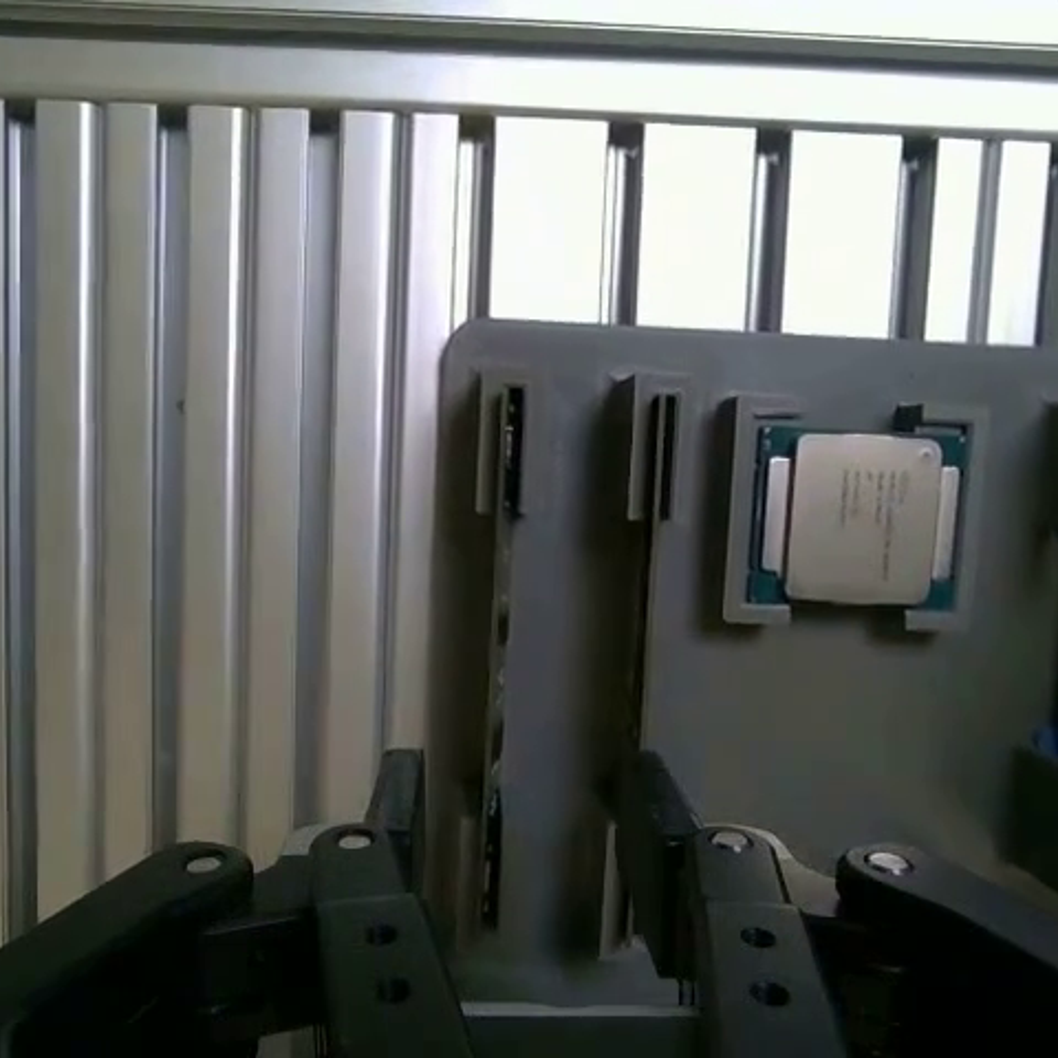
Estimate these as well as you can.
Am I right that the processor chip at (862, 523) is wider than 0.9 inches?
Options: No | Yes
Yes
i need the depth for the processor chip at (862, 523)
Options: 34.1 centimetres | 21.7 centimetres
21.7 centimetres
